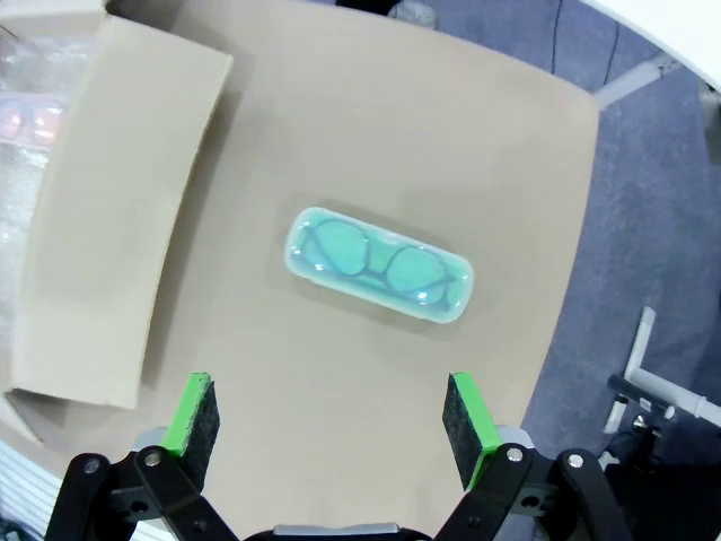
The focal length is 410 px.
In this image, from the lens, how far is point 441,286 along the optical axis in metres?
0.34

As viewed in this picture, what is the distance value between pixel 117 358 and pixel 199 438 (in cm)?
27.2

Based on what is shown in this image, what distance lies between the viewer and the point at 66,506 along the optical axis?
0.203 feet

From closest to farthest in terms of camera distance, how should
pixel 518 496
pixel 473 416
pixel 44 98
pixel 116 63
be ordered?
pixel 518 496
pixel 473 416
pixel 116 63
pixel 44 98

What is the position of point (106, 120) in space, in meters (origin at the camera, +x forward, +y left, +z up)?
(0.274, 0.209, 0.125)

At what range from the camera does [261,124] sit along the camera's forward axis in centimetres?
35.6

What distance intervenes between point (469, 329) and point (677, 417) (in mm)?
1613

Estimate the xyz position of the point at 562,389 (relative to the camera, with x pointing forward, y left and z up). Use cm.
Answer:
(129.5, -72.5, -42.2)

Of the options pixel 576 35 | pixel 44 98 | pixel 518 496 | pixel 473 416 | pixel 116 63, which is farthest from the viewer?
pixel 576 35

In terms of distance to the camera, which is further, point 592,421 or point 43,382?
point 592,421

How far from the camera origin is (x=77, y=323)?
0.29 m

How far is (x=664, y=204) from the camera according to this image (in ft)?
4.19

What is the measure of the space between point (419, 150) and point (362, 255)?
112 mm

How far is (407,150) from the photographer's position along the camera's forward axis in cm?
35.9

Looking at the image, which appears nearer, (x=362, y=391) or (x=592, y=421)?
(x=362, y=391)

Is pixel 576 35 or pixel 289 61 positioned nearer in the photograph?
pixel 289 61

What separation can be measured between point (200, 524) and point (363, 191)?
0.32m

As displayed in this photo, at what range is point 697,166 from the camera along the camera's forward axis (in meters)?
1.28

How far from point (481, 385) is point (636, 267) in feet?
4.29

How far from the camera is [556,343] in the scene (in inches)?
50.87

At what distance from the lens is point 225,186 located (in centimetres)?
35.7

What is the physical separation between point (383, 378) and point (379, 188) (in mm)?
174

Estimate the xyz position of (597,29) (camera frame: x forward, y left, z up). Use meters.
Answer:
(1.243, -0.956, 0.978)
